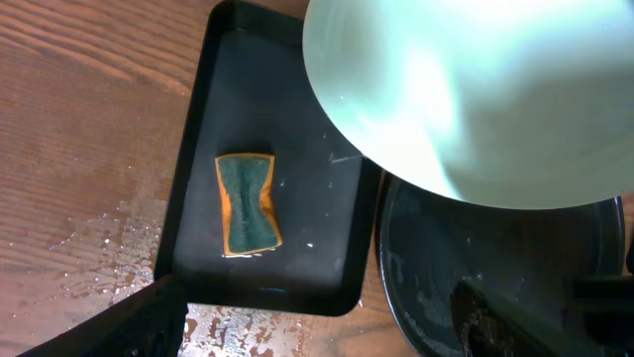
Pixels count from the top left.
For alignment with the sponge near (x=252, y=236), what lateral step should the arm take? Tell me briefly. For the sponge near (x=252, y=236): 6.3 centimeters left.
How far would my fingertips travel in a straight line to get to the tray near (x=256, y=113)? Tell me briefly. 26.0 centimeters in a straight line.
Robot self-check: advance 8 centimeters in gripper direction; still short of the sponge near (x=252, y=236)? yes
